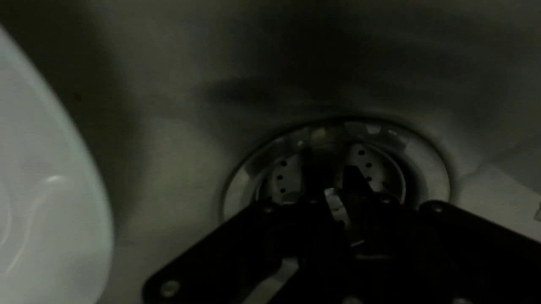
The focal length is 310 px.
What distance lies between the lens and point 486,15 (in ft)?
0.333

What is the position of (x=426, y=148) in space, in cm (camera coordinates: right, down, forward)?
(6.6, -0.2, 13.2)

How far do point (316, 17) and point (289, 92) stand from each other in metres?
0.027

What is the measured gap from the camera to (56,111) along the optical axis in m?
0.086

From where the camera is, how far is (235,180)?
0.141 metres

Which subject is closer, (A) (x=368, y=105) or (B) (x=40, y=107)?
(B) (x=40, y=107)

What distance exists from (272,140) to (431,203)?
0.068 m

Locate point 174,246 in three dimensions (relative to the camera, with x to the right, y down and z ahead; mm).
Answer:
(-53, 50, 166)

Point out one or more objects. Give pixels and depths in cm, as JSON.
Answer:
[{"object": "shadowy drain", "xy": [431, 174], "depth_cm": 14.0}, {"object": "plug", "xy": [378, 166], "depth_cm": 14.5}]

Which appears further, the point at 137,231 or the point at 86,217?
the point at 137,231

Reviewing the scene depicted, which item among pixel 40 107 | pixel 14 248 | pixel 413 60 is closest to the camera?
pixel 40 107

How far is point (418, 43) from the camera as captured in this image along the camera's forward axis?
10.7 centimetres

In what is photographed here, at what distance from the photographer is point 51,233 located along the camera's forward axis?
0.126 meters

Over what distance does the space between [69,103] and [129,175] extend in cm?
3.8

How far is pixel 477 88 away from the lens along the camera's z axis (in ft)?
0.383

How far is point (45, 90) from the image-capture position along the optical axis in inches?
3.25

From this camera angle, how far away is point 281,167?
0.471 ft

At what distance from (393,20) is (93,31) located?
99mm
